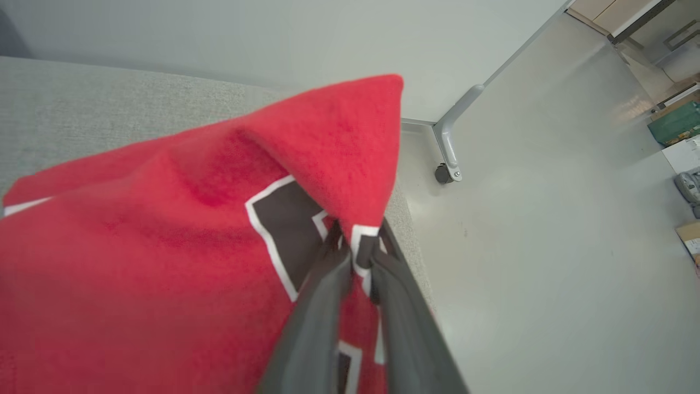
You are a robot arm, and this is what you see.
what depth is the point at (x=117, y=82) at 22.4 cm.
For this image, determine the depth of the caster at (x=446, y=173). 79.4 cm.
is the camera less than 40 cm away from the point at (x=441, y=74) No.
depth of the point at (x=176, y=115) 22.8 cm.
